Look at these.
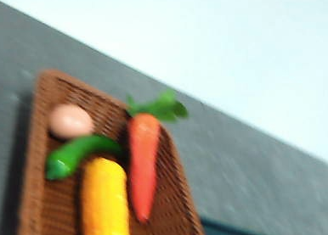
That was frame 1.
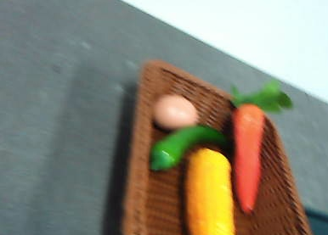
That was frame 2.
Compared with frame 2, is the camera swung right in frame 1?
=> yes
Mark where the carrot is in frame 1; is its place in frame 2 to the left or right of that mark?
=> right
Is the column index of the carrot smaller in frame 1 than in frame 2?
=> yes
